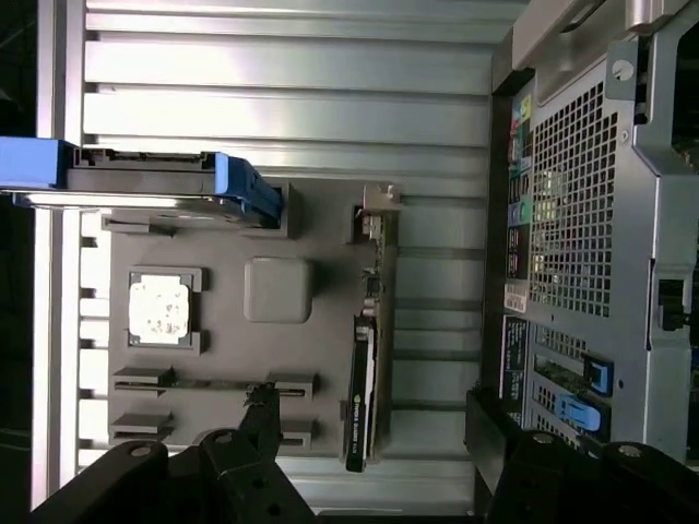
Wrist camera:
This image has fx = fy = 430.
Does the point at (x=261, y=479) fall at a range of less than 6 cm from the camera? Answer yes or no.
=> no
